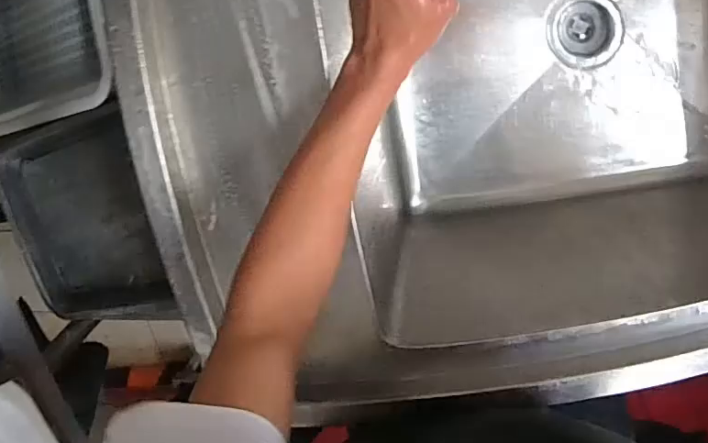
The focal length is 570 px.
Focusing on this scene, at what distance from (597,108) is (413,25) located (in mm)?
499

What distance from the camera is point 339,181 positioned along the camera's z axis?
425mm

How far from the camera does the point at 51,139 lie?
2.476 feet

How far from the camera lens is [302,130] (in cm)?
49.4

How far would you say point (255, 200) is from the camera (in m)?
0.525

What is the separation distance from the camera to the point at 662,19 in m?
0.706

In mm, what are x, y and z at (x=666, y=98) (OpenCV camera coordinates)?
(473, -181, 750)

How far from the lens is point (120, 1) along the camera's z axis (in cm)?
44.4

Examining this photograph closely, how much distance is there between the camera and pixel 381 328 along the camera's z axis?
0.565 m

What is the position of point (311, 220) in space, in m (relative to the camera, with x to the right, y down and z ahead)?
(-0.030, 0.000, 0.408)

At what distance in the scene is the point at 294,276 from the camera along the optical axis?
0.398 metres

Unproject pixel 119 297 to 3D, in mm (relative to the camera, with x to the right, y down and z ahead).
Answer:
(-385, 132, 858)

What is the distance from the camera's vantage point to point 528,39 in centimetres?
77.6
